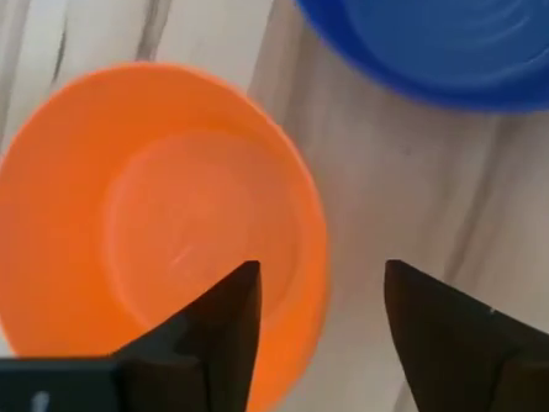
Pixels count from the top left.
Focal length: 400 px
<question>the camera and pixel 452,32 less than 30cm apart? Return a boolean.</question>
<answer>true</answer>
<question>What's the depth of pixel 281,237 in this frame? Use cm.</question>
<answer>15.6cm</answer>
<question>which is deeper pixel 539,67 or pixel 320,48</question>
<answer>pixel 320,48</answer>
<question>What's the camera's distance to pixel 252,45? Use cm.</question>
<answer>16.1cm</answer>
